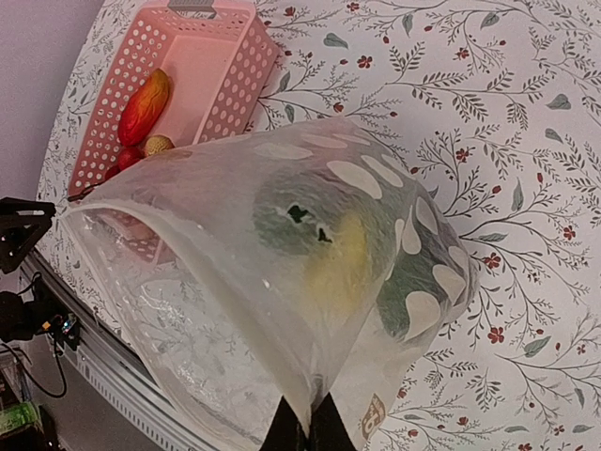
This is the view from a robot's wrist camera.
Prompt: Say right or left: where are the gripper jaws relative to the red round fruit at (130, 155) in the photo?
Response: right

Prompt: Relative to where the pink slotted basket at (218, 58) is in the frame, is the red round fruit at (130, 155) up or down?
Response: down

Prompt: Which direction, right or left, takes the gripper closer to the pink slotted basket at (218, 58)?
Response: left

